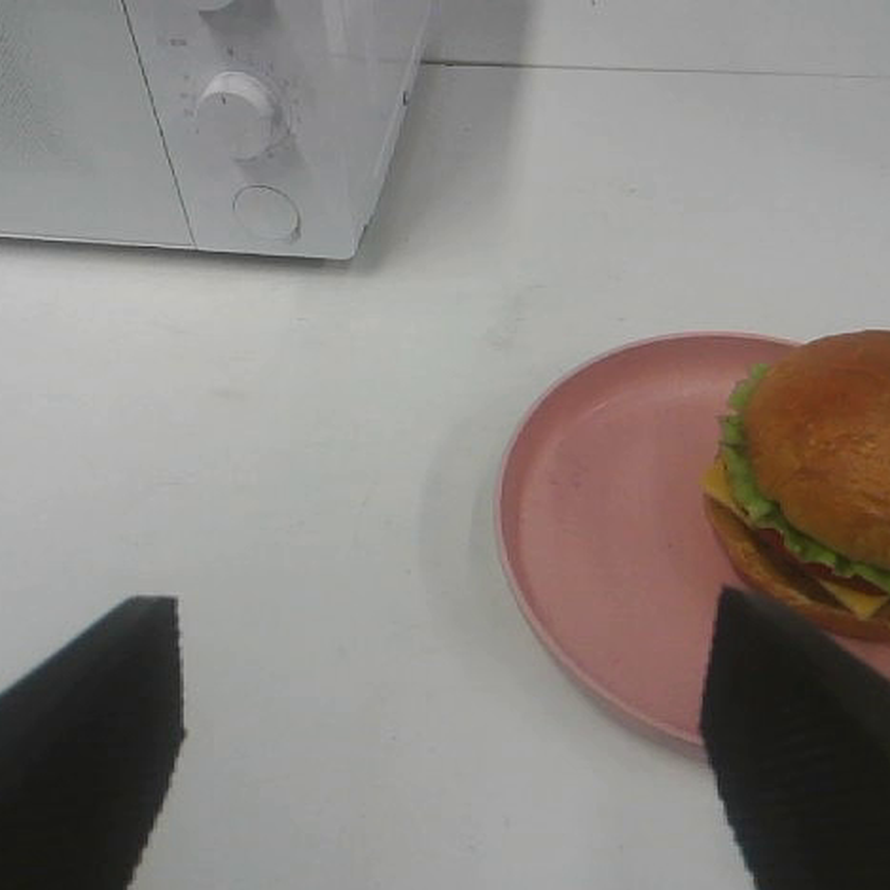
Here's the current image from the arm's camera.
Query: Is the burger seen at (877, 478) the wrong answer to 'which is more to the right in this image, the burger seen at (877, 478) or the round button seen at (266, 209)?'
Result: no
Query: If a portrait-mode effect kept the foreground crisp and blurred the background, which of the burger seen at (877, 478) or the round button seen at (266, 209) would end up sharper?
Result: the burger
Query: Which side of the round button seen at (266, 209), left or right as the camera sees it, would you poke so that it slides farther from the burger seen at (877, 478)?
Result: right
